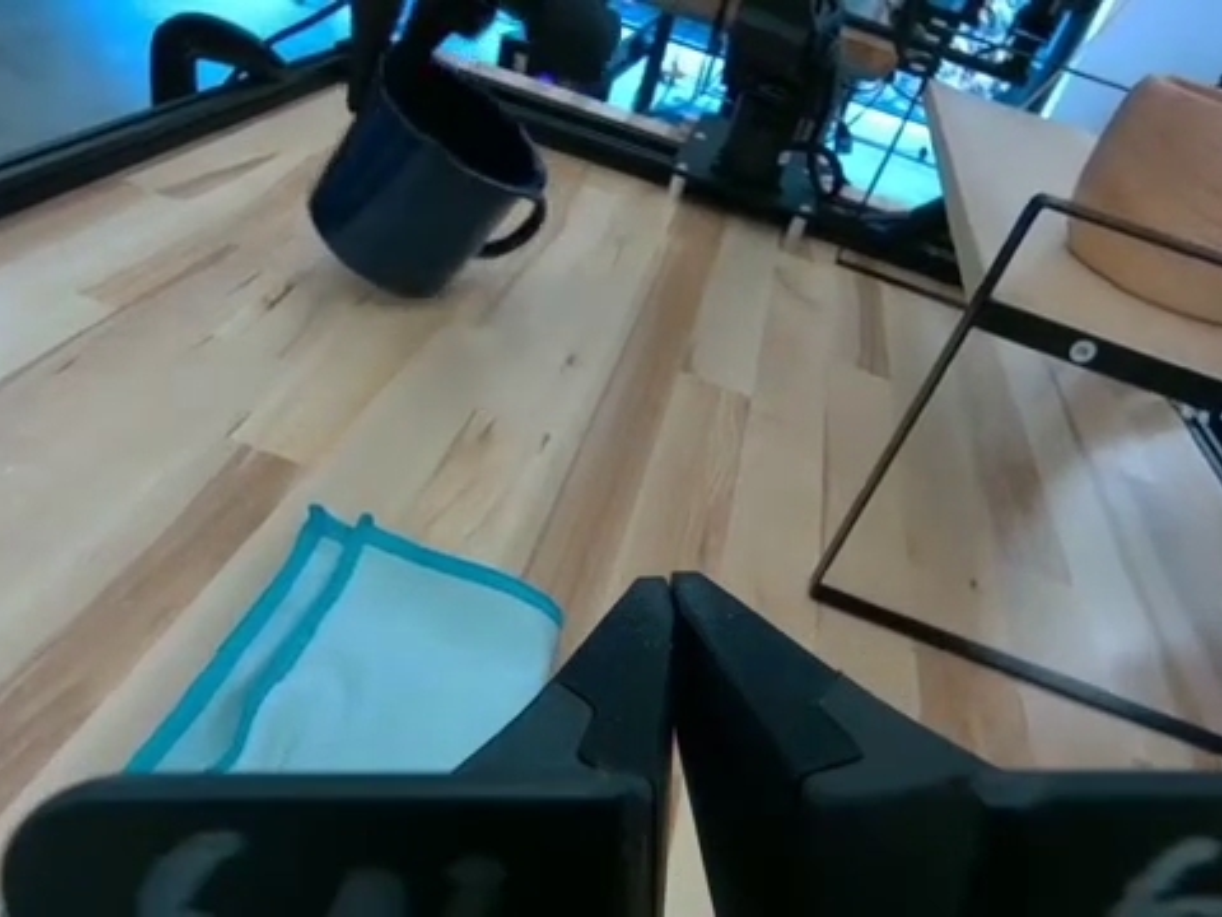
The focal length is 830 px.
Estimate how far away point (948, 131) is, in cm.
46.7
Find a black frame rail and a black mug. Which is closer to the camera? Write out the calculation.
Black frame rail: at (1131, 368), depth ≈ 26.7 cm
Black mug: at (436, 166), depth ≈ 40.1 cm
Compare the depths: 26.7 < 40.1
Closer to the camera: black frame rail
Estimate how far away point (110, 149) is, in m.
0.490
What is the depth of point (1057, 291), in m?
0.289
